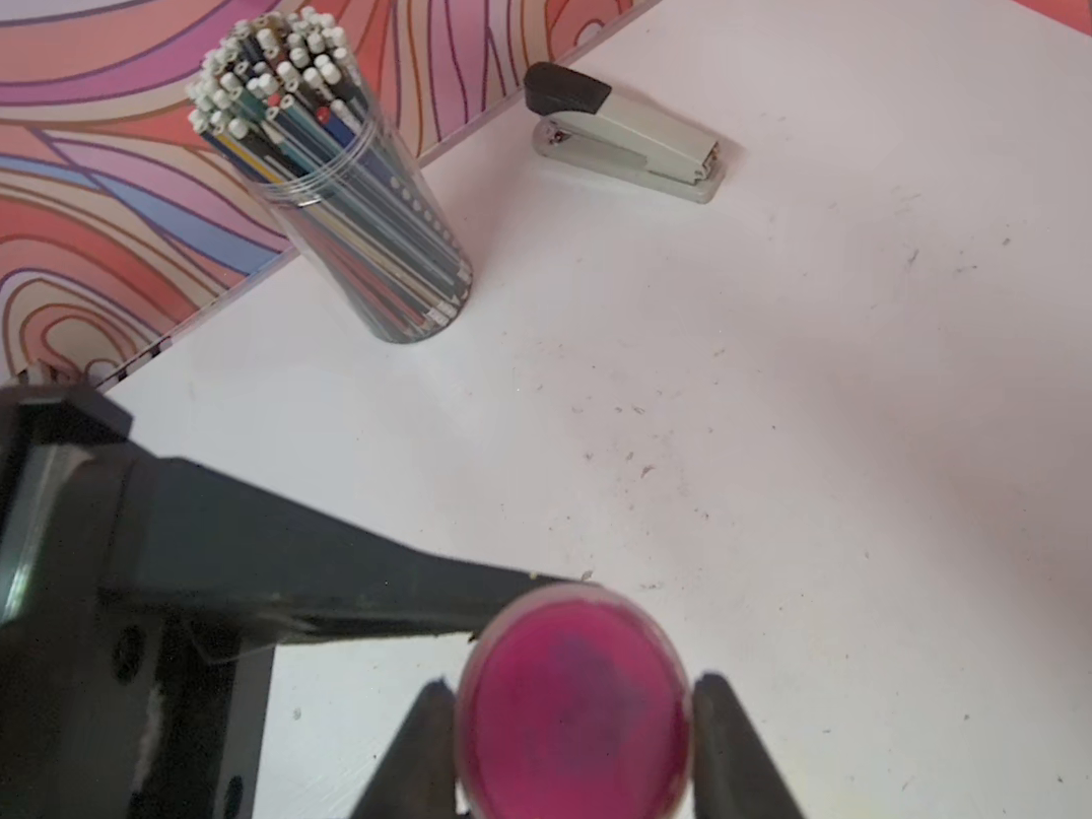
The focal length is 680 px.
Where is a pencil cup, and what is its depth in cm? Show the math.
Pixel: (359, 212)
Endpoints: (321, 266), (429, 192)
Size in pixels = sqrt((429 - 321)**2 + (266 - 192)**2) = 131 px
Physical size ~ 7.6 cm
Distance = focal length * physical size / size in pixels = 680 * 7.6 / 131 = 39.5 cm
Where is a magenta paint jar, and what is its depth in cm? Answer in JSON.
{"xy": [575, 715], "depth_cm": 9.3}
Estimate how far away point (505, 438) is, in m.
0.413
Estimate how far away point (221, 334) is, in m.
0.509
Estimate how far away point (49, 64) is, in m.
0.437
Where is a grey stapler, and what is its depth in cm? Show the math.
Pixel: (603, 132)
Endpoints: (526, 101), (718, 165)
Size in pixels = sqrt((718 - 526)**2 + (165 - 101)**2) = 202 px
Physical size ~ 14.3 cm
Distance = focal length * physical size / size in pixels = 680 * 14.3 / 202 = 48.1 cm
